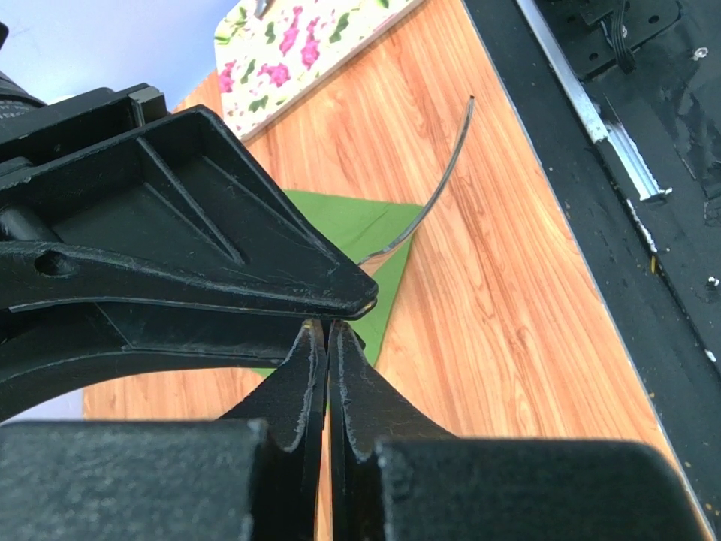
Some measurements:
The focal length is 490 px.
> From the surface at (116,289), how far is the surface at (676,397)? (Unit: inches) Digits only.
12.6
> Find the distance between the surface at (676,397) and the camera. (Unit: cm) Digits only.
30.3
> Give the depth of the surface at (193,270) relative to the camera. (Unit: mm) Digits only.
126
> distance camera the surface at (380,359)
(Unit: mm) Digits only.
424
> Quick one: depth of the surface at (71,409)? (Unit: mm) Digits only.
698
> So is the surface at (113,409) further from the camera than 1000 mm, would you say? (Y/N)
N.
